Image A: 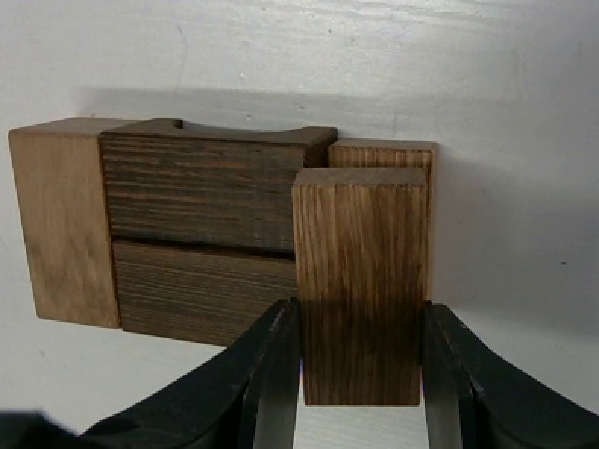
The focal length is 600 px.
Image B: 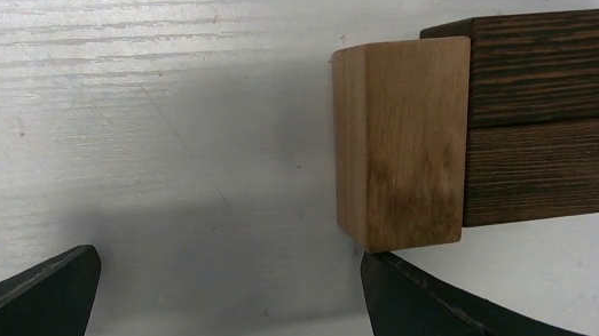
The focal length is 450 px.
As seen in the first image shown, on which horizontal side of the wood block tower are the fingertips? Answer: Right
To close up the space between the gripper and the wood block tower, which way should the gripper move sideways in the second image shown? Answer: Right
